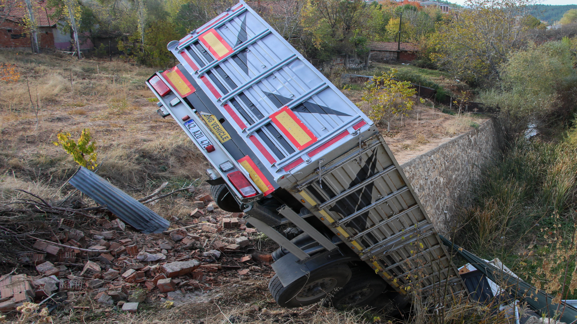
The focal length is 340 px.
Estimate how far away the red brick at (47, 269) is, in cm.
433.6
